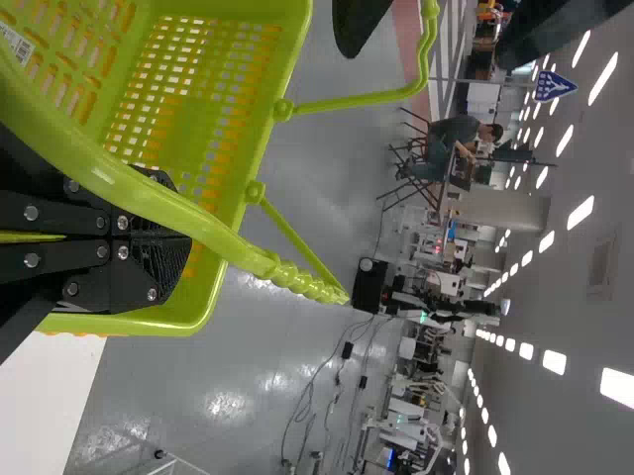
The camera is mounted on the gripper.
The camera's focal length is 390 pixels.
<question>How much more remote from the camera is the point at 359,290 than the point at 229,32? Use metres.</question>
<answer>About 3.88 metres.</answer>
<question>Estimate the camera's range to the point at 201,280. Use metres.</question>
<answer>About 0.34 metres.</answer>
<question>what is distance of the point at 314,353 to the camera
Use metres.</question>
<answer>About 3.56 metres.</answer>
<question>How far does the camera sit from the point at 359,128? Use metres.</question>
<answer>About 3.51 metres.</answer>
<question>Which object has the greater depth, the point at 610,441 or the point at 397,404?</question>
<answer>The point at 397,404.</answer>
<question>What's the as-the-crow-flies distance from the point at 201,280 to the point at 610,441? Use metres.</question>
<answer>About 4.77 metres.</answer>
